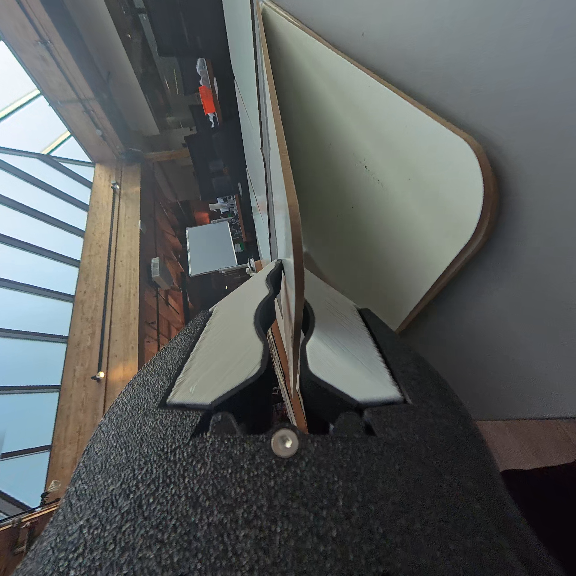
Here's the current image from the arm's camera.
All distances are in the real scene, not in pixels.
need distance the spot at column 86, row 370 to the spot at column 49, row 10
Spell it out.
Six hundred forty-seven centimetres

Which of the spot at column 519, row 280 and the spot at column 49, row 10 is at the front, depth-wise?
The spot at column 519, row 280

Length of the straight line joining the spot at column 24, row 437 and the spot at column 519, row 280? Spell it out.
Five hundred forty-one centimetres

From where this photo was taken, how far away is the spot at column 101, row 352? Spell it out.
Four hundred ten centimetres

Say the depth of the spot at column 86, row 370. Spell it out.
Three hundred ninety-five centimetres

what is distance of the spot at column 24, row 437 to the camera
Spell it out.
Three hundred thirty-seven centimetres

